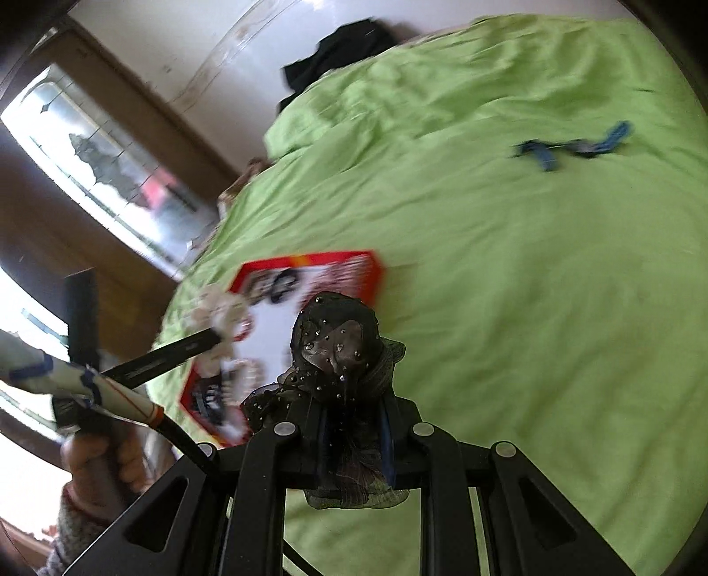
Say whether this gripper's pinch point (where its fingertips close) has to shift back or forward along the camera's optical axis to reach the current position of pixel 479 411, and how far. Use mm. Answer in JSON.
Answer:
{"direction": "forward", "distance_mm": 51}

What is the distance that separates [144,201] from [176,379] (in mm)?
875

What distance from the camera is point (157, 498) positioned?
0.041m

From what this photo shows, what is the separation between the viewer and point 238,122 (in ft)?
3.024

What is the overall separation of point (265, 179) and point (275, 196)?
0.104m

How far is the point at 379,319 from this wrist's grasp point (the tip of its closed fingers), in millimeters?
153

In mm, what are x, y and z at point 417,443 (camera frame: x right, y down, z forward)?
(20, 40, 69)

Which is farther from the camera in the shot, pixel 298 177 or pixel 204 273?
pixel 204 273

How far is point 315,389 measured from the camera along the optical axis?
0.318 feet

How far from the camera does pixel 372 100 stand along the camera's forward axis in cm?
42.9

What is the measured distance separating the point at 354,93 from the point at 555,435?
0.645 m

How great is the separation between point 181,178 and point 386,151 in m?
0.977

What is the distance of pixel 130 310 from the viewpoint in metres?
0.832

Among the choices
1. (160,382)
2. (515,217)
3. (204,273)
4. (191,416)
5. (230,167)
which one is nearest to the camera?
(515,217)

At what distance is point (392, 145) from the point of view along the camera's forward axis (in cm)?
45.8

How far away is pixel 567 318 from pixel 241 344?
1.285 feet

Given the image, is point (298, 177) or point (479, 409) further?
point (298, 177)

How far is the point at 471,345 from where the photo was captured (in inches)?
8.35

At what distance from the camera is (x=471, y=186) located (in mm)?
298

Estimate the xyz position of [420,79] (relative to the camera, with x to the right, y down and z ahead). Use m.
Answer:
(0.131, -0.415, 0.359)

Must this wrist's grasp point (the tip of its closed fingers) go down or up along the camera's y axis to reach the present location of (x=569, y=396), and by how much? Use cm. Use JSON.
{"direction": "down", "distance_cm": 3.1}

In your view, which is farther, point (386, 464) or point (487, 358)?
point (487, 358)

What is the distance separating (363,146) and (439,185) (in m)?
0.240

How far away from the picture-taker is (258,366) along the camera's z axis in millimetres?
325

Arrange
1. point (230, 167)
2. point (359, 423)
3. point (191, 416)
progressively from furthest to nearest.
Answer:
point (230, 167)
point (191, 416)
point (359, 423)

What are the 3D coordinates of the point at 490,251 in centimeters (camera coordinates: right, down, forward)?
(14.2, -5.5, 24.4)

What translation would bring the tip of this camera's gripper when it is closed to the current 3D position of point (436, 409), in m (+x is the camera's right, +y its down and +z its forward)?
(0.069, 0.046, 0.070)
